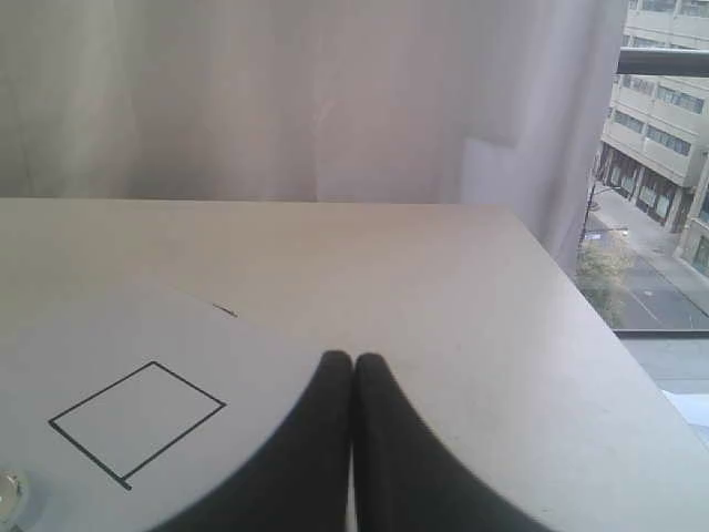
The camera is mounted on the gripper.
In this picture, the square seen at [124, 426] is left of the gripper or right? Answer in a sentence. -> To reach the square seen at [124, 426], the hand has to go left.
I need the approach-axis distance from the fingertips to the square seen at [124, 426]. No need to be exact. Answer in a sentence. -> Ignoring sideways offset, the square seen at [124, 426] is ahead of the fingertips along the tool axis by 0.21 metres.
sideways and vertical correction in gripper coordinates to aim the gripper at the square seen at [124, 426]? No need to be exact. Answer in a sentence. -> Aligning the claw with the square seen at [124, 426] in gripper coordinates takes 0.15 metres left and 0.17 metres down.
